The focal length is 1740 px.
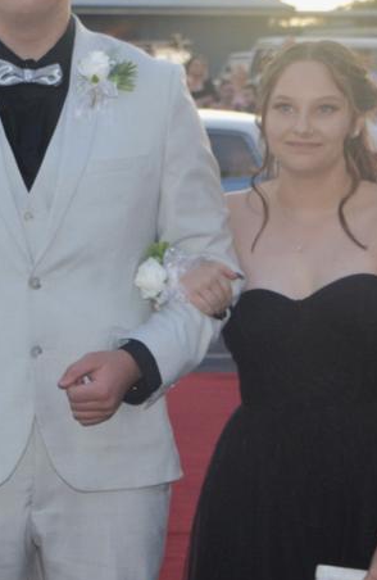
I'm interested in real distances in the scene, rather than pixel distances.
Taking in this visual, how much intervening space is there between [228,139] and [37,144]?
897 cm

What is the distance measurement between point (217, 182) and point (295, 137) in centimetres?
20

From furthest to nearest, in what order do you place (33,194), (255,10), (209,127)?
(255,10) → (209,127) → (33,194)

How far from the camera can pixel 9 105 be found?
3.42m

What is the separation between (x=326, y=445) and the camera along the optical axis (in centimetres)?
351

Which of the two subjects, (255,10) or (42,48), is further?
(255,10)

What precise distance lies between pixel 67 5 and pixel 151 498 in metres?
0.98

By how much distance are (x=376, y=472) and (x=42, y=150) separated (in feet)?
3.02

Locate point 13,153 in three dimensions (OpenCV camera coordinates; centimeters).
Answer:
(-34, -26, 336)

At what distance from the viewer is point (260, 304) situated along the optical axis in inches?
139

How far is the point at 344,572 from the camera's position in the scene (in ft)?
11.1

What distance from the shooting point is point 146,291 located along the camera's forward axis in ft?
10.9

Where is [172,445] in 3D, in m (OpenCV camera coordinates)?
(-0.03, 0.31, 3.49)

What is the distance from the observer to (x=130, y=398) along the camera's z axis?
3234 millimetres

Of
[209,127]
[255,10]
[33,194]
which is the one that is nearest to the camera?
[33,194]

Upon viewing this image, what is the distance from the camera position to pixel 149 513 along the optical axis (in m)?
3.40

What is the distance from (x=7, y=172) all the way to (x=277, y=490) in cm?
85

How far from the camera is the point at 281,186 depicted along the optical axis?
3.66m

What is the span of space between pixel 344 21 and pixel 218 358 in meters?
31.2

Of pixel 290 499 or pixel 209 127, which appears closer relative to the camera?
pixel 290 499

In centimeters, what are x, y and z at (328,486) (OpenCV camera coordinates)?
(28, 40, 350)

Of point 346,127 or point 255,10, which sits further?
point 255,10

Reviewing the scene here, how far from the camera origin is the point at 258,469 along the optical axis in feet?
11.6
